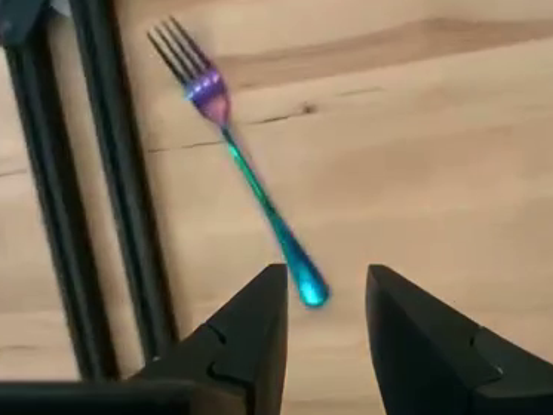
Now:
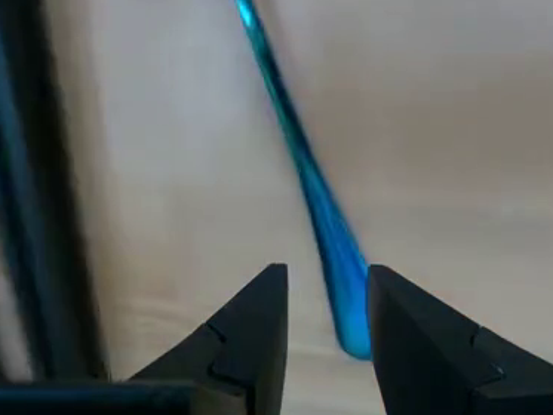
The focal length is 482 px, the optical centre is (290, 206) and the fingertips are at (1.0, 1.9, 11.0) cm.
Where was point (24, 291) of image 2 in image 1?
[142, 308]
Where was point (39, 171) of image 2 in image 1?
[146, 238]
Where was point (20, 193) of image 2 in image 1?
[138, 251]
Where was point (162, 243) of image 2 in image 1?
[206, 267]
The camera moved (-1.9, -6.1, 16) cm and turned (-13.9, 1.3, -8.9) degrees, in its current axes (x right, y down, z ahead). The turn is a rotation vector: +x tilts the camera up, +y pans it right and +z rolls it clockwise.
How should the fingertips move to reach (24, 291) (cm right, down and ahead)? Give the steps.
In image 1: (142, 308)
Lens distortion: small
Corrected for the turn = (142, 308) rotated by (13.9, -1.3, 8.9) degrees = (127, 166)
Disparity in y = 166 - 291 = -125 px
Pixels from centre = 166 - 206 = -40 px
Depth = (focal length × move down - pixels from centre × move ahead) / disparity = (482 × (-6.1) - (-40) × 16) / (-125) = (-2940.2 - (-640)) / (-125) = -2300.2 / (-125) = 18.4 cm
Right of the camera ≈ -10.3 cm
Down from the camera ≈ 3.3 cm
Offset = (right, down, depth) - fingertips = (-10.3, 3.3, 18.4) - (1.0, 1.9, 11.0) = (-11.3, 1.4, 7.4) cm
Is that point where the fingertips would close? no
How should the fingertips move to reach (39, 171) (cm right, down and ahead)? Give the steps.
In image 1: (146, 238)
Lens distortion: small
Corrected for the turn = (146, 238) rotated by (13.9, -1.3, 8.9) degrees = (137, 96)
Disparity in x = 137 - 39 = 98 px
Pixels from centre = 137 - 290 = -153 px
Depth = (focal length × move right - pixels from centre × move ahead) / disparity = (482 × (-1.9) - (-153) × 16) / 98 = (-915.8 - (-2448)) / 98 = 1532.2 / 98 = 15.6 cm
Right of the camera = (x - centre x) × depth / focal length = (39 - 290) × 15.6 / 482 = -8.1 cm
Down from the camera = (y - centre y) × depth / focal length = (171 - 206) × 15.6 / 482 = -1.1 cm
Offset = (right, down, depth) - fingertips = (-8.1, -1.1, 15.6) - (1.0, 1.9, 11.0) = (-9.1, -3.0, 4.6) cm
Is that point where the fingertips would close? no
